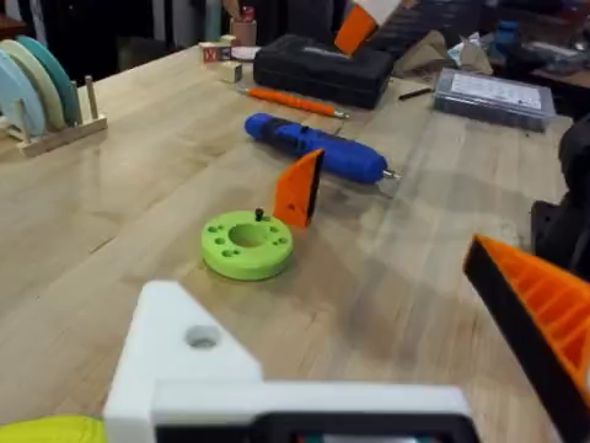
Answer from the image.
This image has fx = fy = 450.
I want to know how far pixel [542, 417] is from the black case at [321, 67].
61 cm.
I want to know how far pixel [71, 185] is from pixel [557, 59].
149 cm.
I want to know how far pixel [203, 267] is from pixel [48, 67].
33 cm.
